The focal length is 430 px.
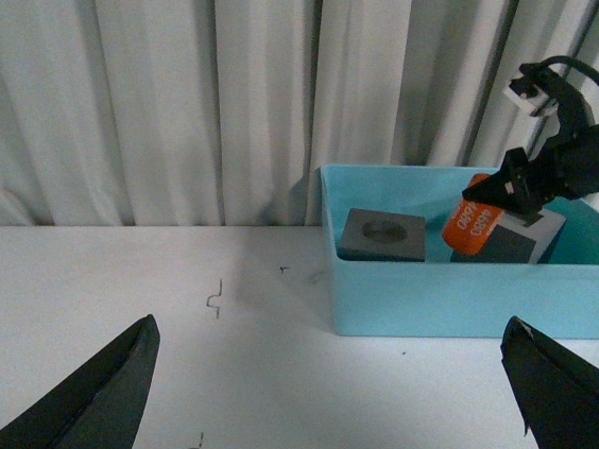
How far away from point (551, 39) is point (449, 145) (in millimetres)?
165

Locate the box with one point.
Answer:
[475, 291]

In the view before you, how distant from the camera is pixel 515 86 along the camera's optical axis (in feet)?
1.291

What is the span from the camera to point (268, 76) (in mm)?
520

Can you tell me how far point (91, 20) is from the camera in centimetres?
47.8

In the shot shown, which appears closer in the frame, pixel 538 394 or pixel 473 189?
pixel 538 394

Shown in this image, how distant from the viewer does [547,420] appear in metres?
0.086

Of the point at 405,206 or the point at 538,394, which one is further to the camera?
the point at 405,206

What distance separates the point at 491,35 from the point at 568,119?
0.741ft

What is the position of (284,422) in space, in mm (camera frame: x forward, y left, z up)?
(364, 14, -173)

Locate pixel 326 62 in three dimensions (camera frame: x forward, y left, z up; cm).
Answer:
(50.3, -3.1, 19.1)

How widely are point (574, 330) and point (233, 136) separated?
45.2cm

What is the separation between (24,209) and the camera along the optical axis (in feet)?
2.011

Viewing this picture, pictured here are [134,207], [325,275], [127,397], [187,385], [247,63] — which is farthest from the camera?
[134,207]

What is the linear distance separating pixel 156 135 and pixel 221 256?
0.594 feet

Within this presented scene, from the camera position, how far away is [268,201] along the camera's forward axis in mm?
621

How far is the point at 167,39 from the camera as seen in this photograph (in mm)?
485

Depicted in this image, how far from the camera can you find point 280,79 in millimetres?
521
